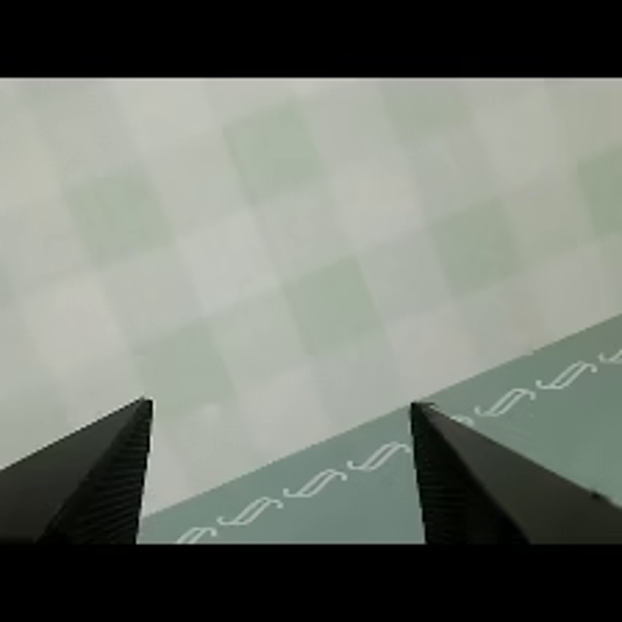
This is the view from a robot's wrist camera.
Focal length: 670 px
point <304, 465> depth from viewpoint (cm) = 33.1
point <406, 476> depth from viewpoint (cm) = 33.7
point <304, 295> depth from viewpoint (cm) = 32.5
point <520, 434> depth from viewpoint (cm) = 34.1
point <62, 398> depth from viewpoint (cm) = 31.7
